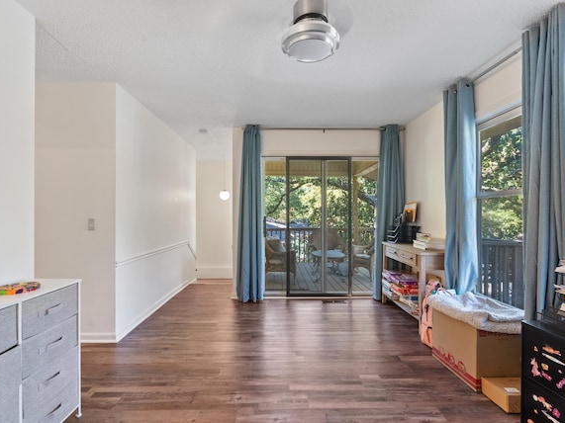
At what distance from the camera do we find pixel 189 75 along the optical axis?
2.67m

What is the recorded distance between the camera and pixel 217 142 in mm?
5102

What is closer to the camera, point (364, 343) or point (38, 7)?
point (38, 7)

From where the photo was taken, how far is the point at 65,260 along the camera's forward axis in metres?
2.78

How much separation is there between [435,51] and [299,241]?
298 cm

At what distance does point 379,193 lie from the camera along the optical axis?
4.39 m

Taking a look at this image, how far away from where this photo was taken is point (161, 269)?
13.2ft

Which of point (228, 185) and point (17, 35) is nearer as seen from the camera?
point (17, 35)

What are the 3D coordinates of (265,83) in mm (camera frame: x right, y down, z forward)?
(-176, -1303, 2885)

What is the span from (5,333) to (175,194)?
3.39 metres

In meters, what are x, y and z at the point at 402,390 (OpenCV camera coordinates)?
(0.87, 1.31, 2.10)

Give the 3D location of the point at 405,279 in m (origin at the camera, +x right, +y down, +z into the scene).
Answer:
(1.53, 0.85, 3.60)

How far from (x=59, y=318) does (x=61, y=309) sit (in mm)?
49

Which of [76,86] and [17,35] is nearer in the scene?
[17,35]

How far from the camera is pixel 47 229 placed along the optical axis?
276cm

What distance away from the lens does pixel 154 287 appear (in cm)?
378

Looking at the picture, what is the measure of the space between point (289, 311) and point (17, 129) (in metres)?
3.28

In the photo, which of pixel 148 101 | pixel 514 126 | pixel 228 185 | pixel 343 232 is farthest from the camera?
pixel 228 185

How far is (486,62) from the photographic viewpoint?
257 centimetres

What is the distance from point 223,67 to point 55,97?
1768mm

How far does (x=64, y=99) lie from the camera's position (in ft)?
9.19

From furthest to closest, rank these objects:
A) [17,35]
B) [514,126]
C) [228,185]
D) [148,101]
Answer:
[228,185], [148,101], [514,126], [17,35]

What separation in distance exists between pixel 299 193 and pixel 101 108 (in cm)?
282
